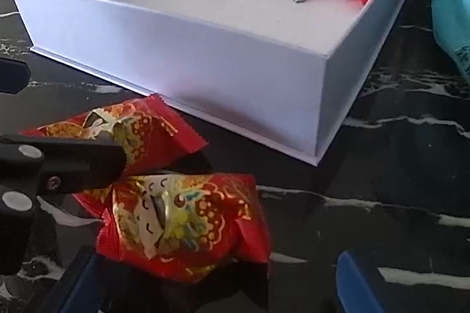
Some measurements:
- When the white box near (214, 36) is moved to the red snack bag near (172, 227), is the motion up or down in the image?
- down
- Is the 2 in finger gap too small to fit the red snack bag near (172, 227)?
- no
